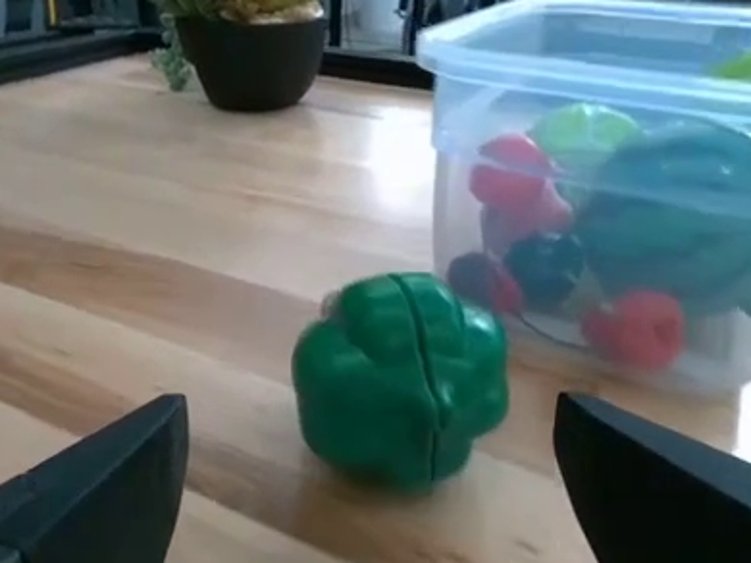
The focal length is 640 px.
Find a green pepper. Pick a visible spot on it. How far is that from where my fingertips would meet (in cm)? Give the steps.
Where the fingertips would meet: at (377, 422), depth: about 10.9 cm
Green pepper: at (399, 380), depth: about 12.5 cm
Ahead = object depth - fingertip depth = 12.5 - 10.9 = 1.6 cm
Right of the fingertips: about 0.6 cm
Down from the fingertips: about -0.6 cm
Straight-line distance = sqrt(ahead^2 + right^2 + down^2) = sqrt(1.6^2 + 0.6^2 + (-0.6)^2) = 1.8 cm
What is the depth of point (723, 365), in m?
0.167
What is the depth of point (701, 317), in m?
0.161
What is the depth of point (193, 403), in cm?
17.1
